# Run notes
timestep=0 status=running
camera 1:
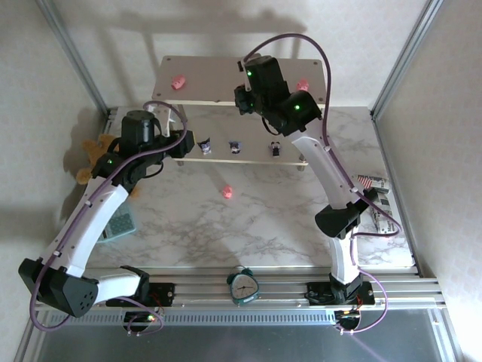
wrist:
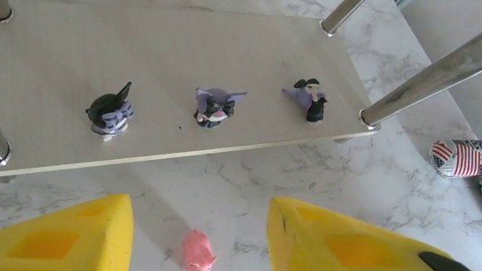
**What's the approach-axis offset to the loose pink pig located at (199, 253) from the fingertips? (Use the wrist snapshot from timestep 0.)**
17.4 cm.

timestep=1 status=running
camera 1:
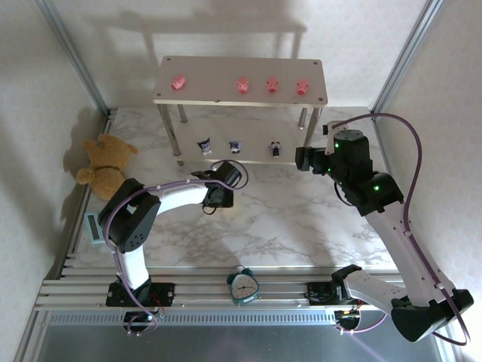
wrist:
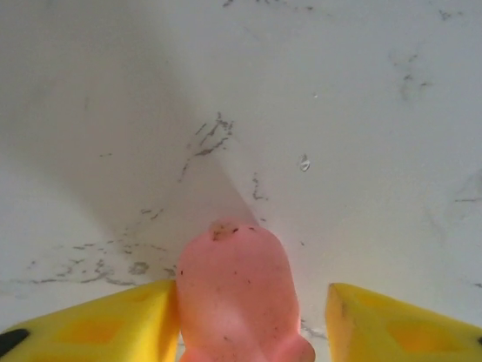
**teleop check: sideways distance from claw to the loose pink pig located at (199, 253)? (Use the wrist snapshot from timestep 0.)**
Left 0.3 cm.

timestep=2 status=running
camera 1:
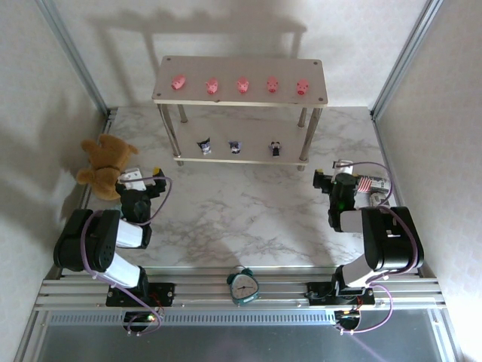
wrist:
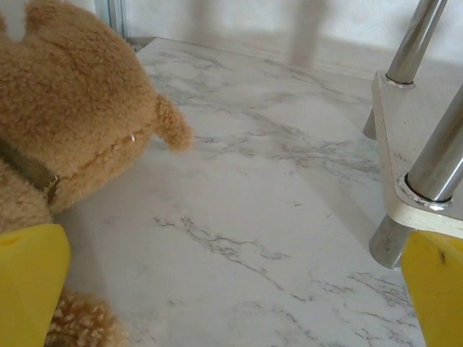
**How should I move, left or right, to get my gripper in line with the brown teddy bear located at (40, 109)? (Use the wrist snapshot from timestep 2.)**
Left.

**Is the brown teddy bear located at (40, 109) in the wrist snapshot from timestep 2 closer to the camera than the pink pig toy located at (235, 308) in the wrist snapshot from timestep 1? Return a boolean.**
False

